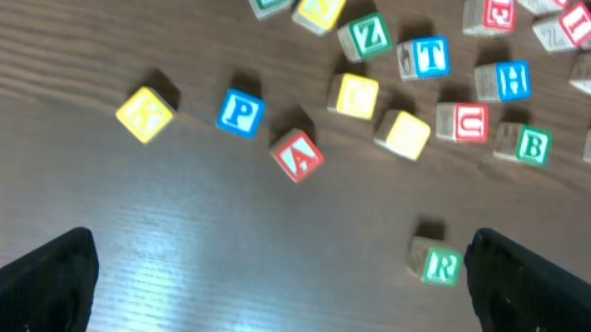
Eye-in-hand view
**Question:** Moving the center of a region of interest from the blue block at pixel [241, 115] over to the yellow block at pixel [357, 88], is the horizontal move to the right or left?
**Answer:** right

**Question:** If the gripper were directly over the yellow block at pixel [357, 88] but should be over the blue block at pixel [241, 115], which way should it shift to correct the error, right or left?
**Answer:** left

